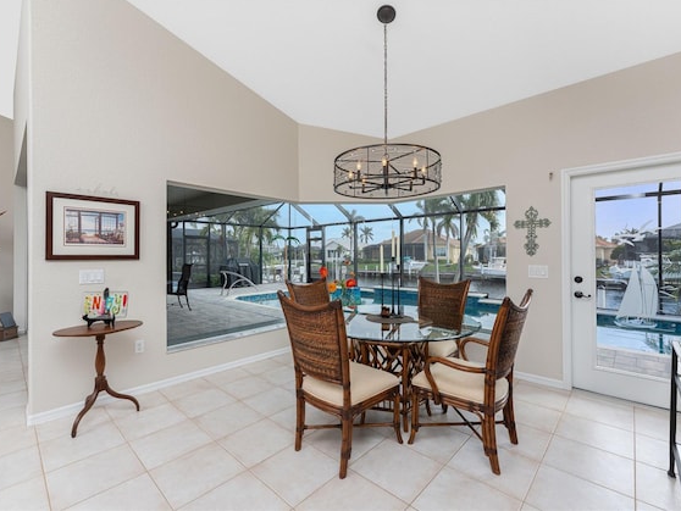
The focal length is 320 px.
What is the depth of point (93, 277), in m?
2.783
